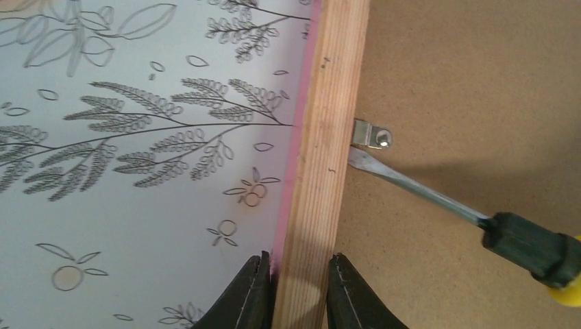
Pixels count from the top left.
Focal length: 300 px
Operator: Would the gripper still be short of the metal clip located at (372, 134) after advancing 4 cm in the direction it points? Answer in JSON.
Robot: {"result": false}
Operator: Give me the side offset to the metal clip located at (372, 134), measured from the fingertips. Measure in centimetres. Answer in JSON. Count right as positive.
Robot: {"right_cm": 2.5}
